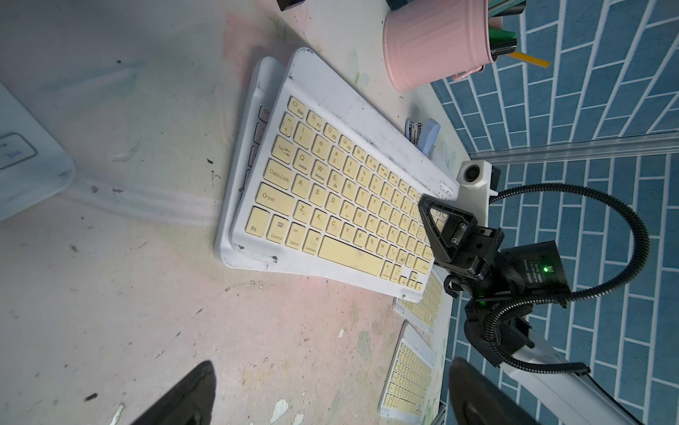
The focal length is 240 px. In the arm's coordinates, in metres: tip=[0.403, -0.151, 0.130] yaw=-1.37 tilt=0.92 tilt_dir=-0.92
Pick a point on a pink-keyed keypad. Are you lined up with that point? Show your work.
Pink-keyed keypad: at (259, 128)
Where the gripper would land if lowered straight down: (209, 291)
Error right in the picture ~ 0.037 m
Error up in the picture ~ 0.110 m
Picture right, in the arm's axes = (cos(yaw), sin(yaw)) = (cos(-1.37), sin(-1.37)) = (0.199, -0.980)
Picture up, in the arm's axes = (-sin(yaw), cos(yaw)) = (0.980, 0.199)
Move = error right * picture right + error up * picture up = 0.037 * (0.199, -0.980) + 0.110 * (0.980, 0.199) = (0.115, -0.014) m
Target = tip + move = (0.403, -0.151) + (0.115, -0.014) = (0.518, -0.165) m
Distance to move = sqrt(0.115**2 + (-0.014)**2) = 0.116 m
Lined up (within 0.02 m)? 0.116 >= 0.02, so no
